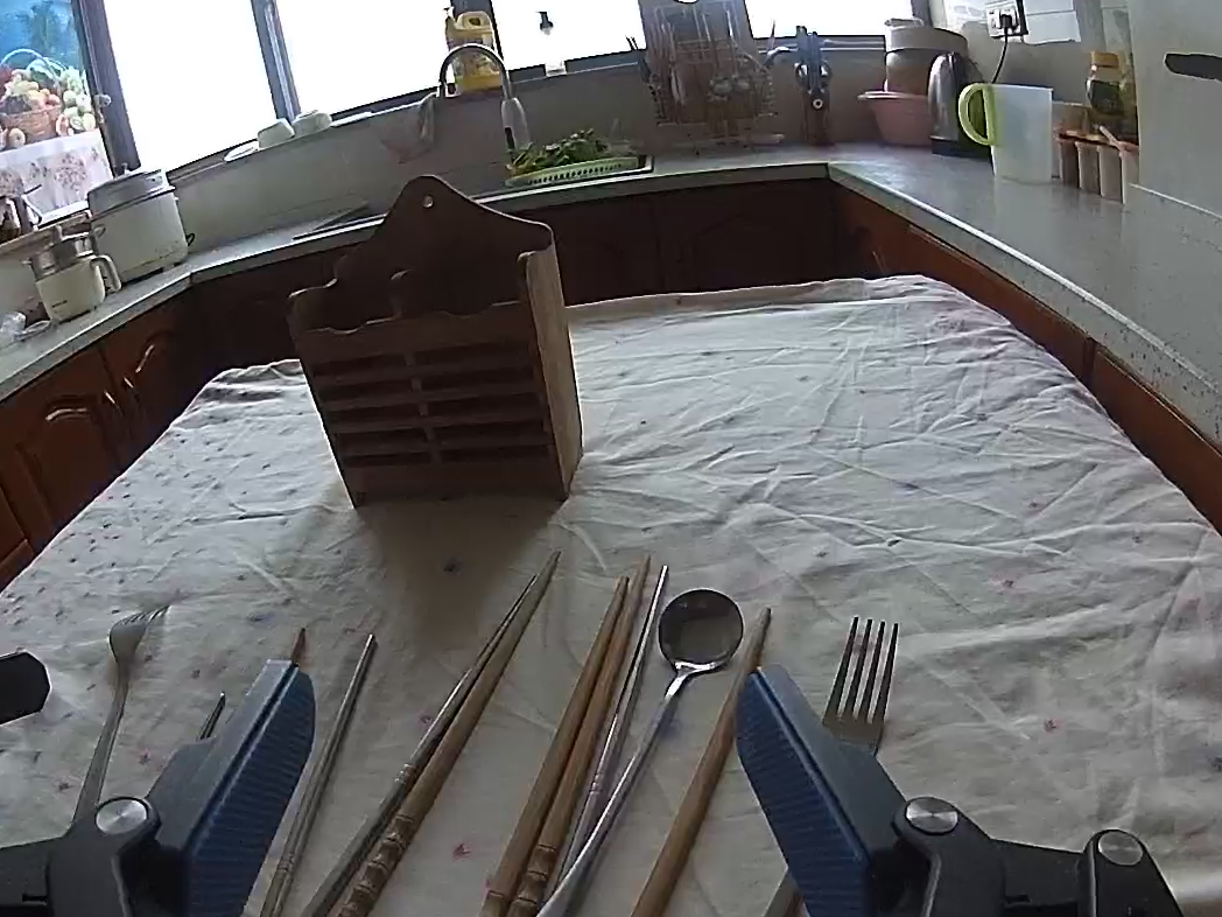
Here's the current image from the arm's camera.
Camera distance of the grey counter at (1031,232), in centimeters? approximately 57.6 cm
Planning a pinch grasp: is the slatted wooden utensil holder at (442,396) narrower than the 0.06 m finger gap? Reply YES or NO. NO
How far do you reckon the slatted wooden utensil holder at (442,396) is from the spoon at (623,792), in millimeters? approximately 241 mm
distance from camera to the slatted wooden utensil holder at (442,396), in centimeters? approximately 39.5 cm
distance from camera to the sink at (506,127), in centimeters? approximately 164.9 cm
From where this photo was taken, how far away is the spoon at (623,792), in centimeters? approximately 22.7 cm
